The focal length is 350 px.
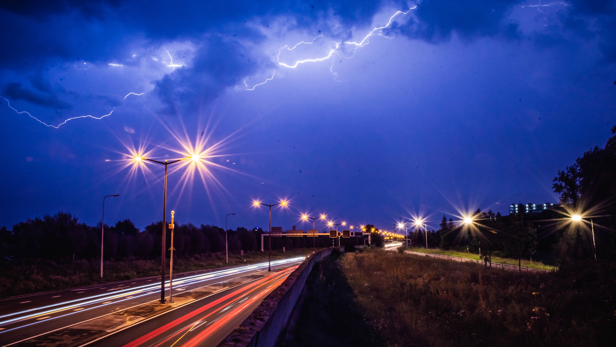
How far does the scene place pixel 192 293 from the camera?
84.7 feet

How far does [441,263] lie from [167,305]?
28.5m

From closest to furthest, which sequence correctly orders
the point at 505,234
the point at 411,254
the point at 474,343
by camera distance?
the point at 474,343
the point at 505,234
the point at 411,254

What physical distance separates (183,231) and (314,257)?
57.9 metres

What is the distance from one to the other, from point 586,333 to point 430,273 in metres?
15.9

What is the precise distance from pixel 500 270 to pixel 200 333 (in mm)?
24104

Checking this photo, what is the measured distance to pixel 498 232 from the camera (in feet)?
115

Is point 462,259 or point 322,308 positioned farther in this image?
point 462,259

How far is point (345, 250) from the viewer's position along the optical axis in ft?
255

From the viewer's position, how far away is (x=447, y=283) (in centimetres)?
2395

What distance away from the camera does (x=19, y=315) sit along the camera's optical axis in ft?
57.8

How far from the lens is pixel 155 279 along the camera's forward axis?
38.8 metres

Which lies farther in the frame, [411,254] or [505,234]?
[411,254]

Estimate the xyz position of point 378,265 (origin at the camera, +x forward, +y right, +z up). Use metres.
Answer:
(40.53, 8.15, -10.67)

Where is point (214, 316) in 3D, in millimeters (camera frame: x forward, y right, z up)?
(17219, -4621, -7039)

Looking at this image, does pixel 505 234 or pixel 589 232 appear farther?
pixel 589 232

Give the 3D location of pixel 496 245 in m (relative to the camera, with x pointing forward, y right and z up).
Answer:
(35.41, 19.11, -7.28)

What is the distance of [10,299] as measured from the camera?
23.7 meters

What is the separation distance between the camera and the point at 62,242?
48.9 meters

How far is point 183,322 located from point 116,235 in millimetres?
53599

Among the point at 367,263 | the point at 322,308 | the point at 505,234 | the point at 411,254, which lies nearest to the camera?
the point at 322,308

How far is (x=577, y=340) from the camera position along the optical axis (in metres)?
13.0

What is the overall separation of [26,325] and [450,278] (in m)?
25.7
